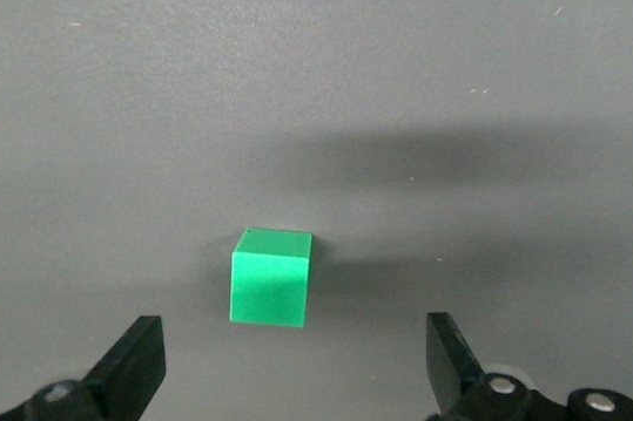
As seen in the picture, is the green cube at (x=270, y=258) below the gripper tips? no
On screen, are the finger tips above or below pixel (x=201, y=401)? above
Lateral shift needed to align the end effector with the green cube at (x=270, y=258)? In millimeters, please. left: 14 mm
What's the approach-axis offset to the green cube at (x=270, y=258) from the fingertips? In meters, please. 0.043 m
